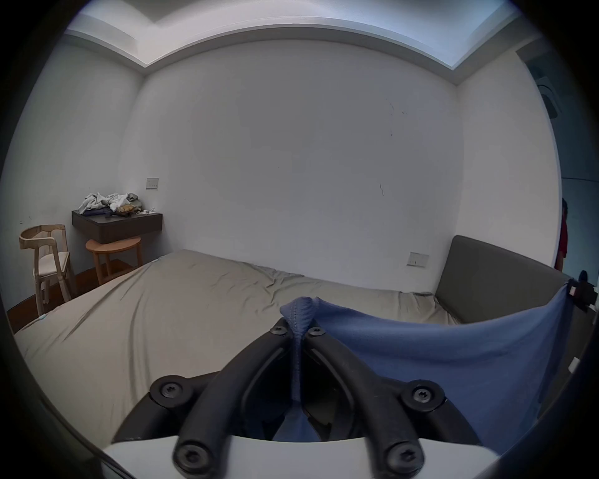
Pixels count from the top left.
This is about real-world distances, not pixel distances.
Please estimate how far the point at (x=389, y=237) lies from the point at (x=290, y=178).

733 millimetres

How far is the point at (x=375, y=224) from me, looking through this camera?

1051 millimetres

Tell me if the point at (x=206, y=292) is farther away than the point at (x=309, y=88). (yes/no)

no

